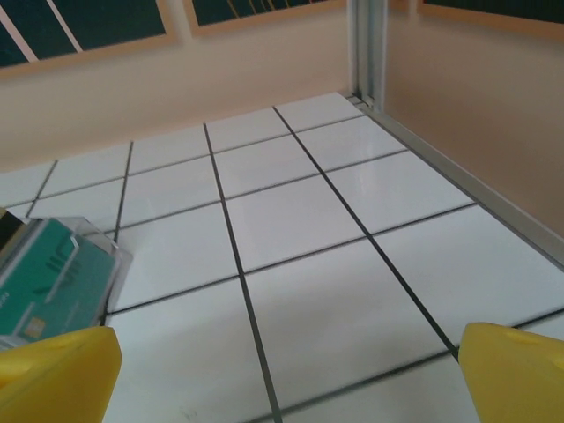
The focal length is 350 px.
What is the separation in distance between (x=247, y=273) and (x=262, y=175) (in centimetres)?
13.1

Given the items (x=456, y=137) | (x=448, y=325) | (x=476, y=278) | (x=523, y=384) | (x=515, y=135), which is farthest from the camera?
(x=456, y=137)

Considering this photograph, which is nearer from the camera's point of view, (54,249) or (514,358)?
(514,358)

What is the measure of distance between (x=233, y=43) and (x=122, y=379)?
425mm

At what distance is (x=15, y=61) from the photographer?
1.371ft

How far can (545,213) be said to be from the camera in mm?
288

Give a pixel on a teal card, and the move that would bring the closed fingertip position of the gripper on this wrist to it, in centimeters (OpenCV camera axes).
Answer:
(53, 273), offset (-14.7, 0.3, 12.6)

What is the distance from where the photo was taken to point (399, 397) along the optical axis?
0.565 ft

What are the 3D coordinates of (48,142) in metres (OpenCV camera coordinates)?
(-0.318, -0.100, 0.472)

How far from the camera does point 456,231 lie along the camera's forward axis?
0.840 ft

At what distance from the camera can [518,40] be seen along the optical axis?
0.285m

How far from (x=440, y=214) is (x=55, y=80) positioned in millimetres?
475

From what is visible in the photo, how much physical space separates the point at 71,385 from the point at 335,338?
0.503 ft

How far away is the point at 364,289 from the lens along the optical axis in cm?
22.7

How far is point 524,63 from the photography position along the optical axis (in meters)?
0.283

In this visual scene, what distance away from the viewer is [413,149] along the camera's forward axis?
0.361 metres

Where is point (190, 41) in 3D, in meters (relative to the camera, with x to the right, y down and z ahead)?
(-0.120, -0.228, 0.455)

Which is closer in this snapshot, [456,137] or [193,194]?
[193,194]
